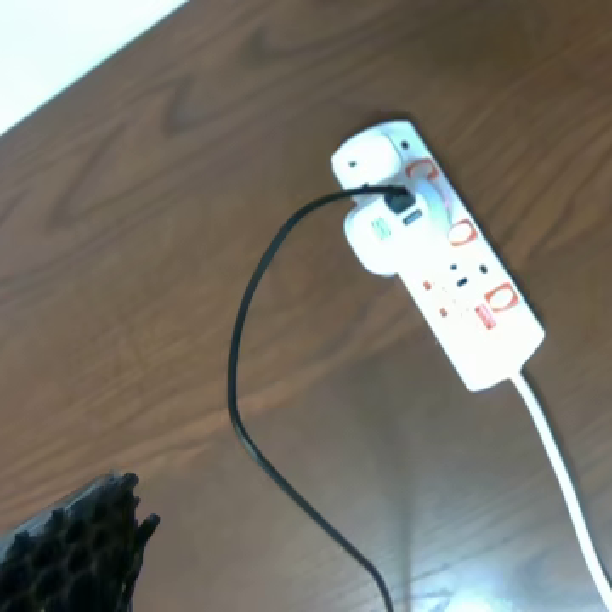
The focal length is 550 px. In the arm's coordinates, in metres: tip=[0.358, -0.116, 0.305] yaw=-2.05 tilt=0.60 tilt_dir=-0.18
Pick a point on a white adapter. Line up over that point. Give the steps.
White adapter: pixel (415, 237)
Spot straight below the gripper: (477, 411)
Error right in the picture ≈ -0.035 m
Error up in the picture ≈ 0.116 m
Picture right, in the arm's axes = (cos(yaw), sin(yaw)) = (cos(-2.05), sin(-2.05)) = (-0.461, -0.887)
Picture up, in the arm's axes = (-sin(yaw), cos(yaw)) = (0.887, -0.461)
Move = error right × picture right + error up × picture up = -0.035 × (-0.461, -0.887) + 0.116 × (0.887, -0.461) = (0.119, -0.022) m
Target = tip + move = (0.358, -0.116) + (0.119, -0.022) = (0.477, -0.138) m
Distance to move = √(0.119² + (-0.022)²) = 0.121 m
Lined up before moving (within 0.02 m)? 0.121 ≥ 0.02, so no
